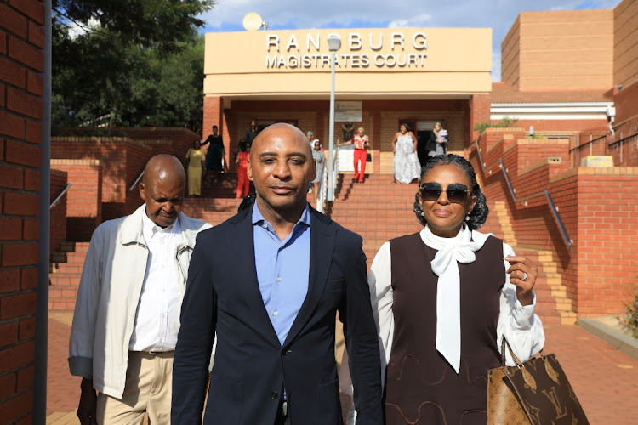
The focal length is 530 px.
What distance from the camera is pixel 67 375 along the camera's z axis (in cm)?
532

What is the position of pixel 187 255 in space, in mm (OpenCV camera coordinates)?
(-675, 221, 2709)

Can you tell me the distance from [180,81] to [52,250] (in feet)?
56.9

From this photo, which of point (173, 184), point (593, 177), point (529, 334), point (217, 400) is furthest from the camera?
point (593, 177)

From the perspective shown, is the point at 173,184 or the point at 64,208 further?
the point at 64,208

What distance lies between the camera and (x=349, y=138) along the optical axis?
19.1 metres

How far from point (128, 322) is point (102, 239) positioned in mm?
456

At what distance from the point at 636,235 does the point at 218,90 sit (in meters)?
13.7

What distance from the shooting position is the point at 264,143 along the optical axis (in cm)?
194

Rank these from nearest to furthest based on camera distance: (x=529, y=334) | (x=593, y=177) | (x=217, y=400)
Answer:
1. (x=217, y=400)
2. (x=529, y=334)
3. (x=593, y=177)

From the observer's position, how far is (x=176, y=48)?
12141 millimetres

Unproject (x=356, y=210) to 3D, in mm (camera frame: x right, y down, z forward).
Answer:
(859, -49, 12250)

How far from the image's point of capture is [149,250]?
8.84ft

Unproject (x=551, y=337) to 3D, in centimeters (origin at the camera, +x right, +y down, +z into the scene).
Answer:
(317, 170, 718)

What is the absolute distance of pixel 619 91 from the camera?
19.7m

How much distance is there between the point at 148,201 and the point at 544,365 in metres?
2.02

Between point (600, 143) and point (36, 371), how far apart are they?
17.4 metres

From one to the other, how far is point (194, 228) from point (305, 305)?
124 centimetres

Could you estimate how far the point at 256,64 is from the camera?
17875 millimetres

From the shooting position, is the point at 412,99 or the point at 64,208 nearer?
the point at 64,208

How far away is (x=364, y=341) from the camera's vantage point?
199cm

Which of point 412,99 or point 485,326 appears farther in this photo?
point 412,99

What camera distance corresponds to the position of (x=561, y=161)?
9.96 metres
